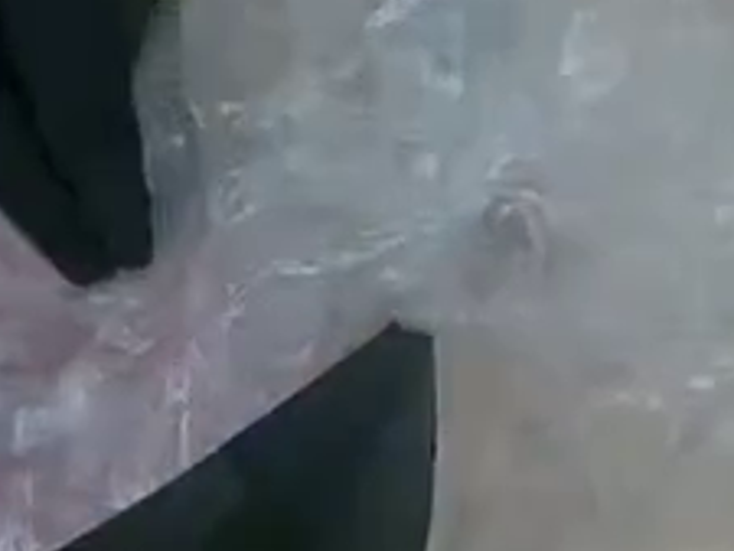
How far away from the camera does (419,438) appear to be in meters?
0.094

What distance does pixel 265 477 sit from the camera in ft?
0.236

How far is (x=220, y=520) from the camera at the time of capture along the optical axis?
2.62 inches

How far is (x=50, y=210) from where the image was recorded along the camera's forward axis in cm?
9.1

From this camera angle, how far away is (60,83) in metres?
0.087

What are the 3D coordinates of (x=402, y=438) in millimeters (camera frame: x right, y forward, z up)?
(3, 87, -13)

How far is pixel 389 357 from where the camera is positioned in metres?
0.094

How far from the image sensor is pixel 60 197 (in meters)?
0.090

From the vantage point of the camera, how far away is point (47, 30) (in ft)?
0.281

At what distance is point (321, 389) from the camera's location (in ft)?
0.285
